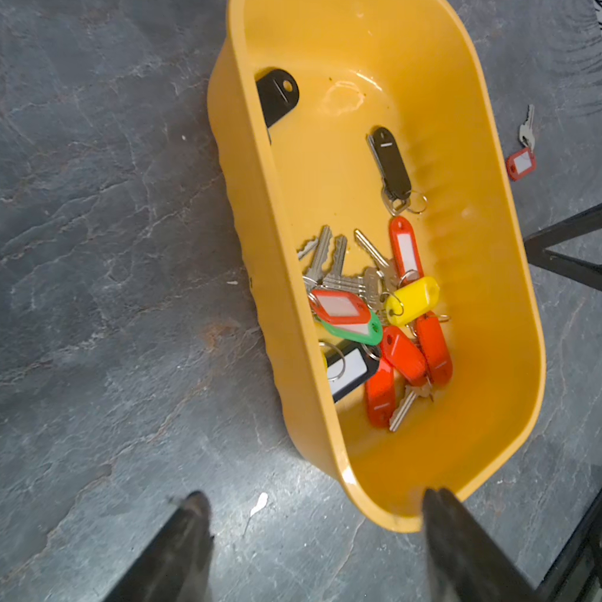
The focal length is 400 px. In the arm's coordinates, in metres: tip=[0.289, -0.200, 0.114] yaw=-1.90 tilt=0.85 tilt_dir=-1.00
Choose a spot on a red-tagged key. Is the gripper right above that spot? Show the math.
Red-tagged key: pixel (401, 354)
Spot straight below the gripper: (184, 433)
Offset right in the image ≈ 0.130 m
Offset up in the image ≈ 0.033 m
Image right, in the arm's axes = (cos(yaw), sin(yaw)) = (cos(-1.90), sin(-1.90)) = (-0.323, -0.946)
Image up, in the arm's axes = (-sin(yaw), cos(yaw)) = (0.946, -0.323)
Move = offset right × image right + offset up × image up = 0.130 × (-0.323, -0.946) + 0.033 × (0.946, -0.323) = (-0.011, -0.134) m
New position = tip + move = (0.289, -0.200) + (-0.011, -0.134) = (0.278, -0.334) m
Length of the move = √((-0.011)² + (-0.134)²) = 0.134 m
Lined up (within 0.02 m)? 0.134 ≥ 0.02, so no
